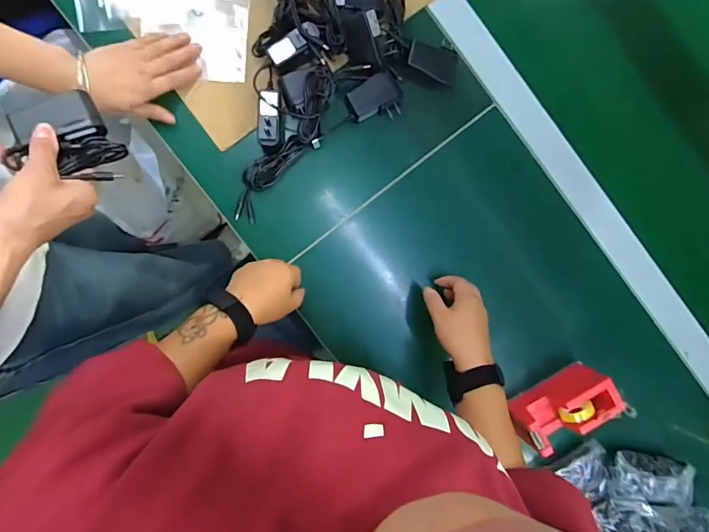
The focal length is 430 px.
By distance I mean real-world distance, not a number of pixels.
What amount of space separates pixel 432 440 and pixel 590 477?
0.406 metres

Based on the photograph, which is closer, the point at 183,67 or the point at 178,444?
the point at 178,444

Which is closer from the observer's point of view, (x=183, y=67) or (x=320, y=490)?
(x=320, y=490)

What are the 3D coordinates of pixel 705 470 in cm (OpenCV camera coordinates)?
(52.3, 30.4, 64.4)

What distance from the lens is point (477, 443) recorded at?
33.1 cm

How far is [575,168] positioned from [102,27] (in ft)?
2.210

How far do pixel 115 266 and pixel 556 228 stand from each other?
66.0 centimetres

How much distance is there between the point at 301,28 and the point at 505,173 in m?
0.355

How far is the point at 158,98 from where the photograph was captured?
1.858 ft

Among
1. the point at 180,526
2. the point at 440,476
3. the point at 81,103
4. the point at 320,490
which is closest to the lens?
the point at 180,526

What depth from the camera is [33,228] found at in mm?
352

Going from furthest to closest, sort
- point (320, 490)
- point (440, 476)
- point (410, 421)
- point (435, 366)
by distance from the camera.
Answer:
point (435, 366)
point (410, 421)
point (440, 476)
point (320, 490)

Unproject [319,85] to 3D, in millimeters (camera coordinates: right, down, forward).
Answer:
(-45, -233, 557)

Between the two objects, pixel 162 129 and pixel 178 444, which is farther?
pixel 162 129

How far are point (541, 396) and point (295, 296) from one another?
358 millimetres

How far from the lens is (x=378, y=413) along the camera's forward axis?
1.029 feet

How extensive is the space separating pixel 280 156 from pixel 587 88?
881 millimetres

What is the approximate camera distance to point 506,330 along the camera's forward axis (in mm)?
755

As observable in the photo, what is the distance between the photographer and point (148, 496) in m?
0.188

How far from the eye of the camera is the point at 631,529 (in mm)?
555

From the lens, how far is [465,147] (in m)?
0.658

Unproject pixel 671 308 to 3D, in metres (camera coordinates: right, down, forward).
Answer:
(0.455, 0.061, 0.621)

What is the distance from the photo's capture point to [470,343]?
0.490m
